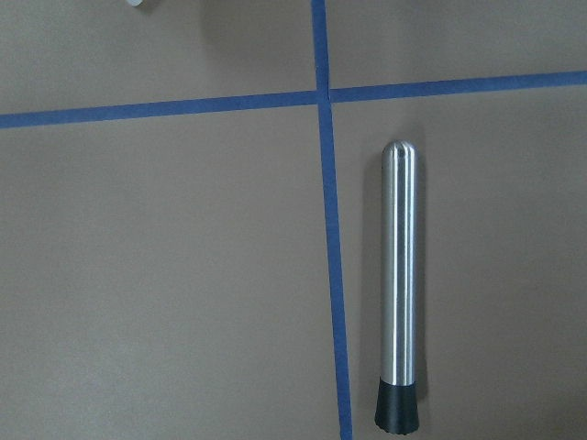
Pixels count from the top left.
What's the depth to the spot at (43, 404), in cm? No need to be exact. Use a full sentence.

The spot at (43, 404) sits 33cm from the camera.

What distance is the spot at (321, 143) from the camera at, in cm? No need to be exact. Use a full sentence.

The camera depth at the spot at (321, 143) is 31cm.

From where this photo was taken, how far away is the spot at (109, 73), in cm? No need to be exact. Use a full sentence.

The estimated depth of the spot at (109, 73) from the camera is 31cm.

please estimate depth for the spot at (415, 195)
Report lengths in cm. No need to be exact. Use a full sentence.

The spot at (415, 195) sits 30cm from the camera.

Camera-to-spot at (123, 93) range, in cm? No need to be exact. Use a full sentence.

Looking through the camera, the spot at (123, 93) is about 31cm away.

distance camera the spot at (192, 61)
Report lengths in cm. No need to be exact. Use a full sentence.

The distance between the lens and the spot at (192, 61) is 31cm.

